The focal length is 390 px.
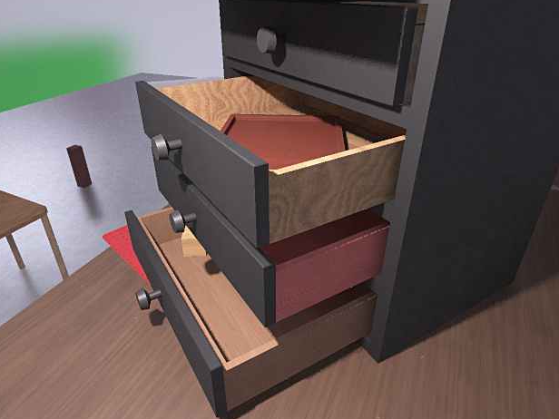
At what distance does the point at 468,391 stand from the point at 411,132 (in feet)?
0.987

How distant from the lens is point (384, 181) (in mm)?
364

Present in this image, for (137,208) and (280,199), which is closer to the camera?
(280,199)

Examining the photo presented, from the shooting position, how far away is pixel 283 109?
0.640m

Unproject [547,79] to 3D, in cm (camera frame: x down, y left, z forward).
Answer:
(-12.7, -26.0, 38.6)

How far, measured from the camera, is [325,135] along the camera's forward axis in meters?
0.522

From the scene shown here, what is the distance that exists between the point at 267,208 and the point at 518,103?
269mm

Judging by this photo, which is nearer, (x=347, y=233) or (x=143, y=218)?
(x=347, y=233)

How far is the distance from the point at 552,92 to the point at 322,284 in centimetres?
30.2

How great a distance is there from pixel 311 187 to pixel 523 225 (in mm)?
352

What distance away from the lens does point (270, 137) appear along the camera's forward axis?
20.36 inches

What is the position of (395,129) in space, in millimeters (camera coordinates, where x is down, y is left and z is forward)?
(-106, -152, 513)

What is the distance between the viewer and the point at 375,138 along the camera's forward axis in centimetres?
52.1

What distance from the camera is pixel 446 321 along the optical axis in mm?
520

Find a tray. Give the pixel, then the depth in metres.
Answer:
[287, 137], 0.517 metres

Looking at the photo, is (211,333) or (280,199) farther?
(211,333)

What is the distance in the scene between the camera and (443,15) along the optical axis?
0.277m

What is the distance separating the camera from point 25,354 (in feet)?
1.531
